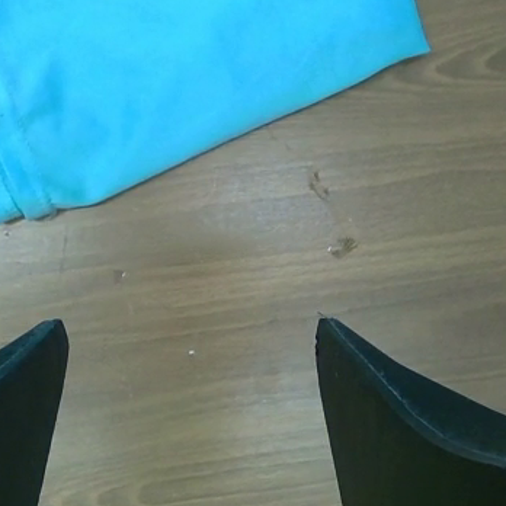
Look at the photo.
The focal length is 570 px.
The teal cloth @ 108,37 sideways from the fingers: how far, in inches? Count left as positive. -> +1.8
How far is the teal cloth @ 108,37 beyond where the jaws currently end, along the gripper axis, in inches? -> 7.8
